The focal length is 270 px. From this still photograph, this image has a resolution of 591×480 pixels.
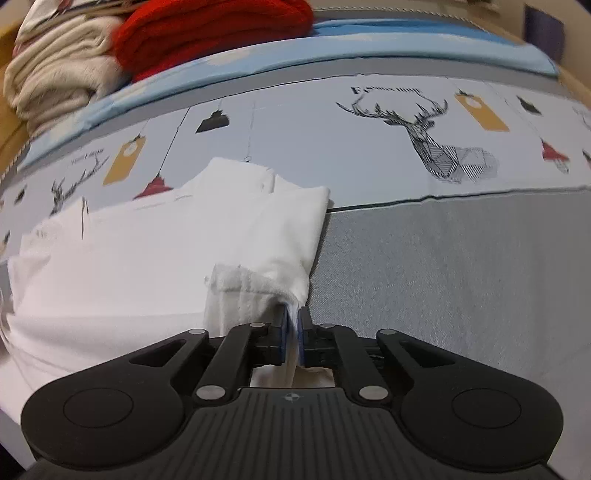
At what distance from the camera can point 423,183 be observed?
0.905ft

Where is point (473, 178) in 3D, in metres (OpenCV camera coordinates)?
(0.216, -0.082, 0.270)

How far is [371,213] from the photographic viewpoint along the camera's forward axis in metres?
0.264

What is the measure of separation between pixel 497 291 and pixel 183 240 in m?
0.314

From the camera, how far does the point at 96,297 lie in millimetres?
255

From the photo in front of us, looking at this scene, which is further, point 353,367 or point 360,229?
point 360,229

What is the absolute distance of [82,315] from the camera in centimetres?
24.4

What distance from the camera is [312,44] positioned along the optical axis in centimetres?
53.4

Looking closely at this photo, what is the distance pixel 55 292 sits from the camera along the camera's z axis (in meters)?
0.271

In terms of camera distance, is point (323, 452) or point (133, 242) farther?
point (133, 242)

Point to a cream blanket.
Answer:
[55, 70]

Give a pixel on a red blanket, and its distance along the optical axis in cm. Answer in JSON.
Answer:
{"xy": [207, 29], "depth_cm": 55.3}

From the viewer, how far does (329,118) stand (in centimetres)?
36.9

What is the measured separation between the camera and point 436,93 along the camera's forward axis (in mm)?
383

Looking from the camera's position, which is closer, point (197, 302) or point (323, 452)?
point (323, 452)

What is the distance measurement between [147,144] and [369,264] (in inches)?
16.80

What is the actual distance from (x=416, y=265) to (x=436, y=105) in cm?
30.8

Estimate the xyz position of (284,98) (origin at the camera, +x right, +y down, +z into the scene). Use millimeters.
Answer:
(-12, -257, 425)

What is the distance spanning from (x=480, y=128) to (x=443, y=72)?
0.225 meters
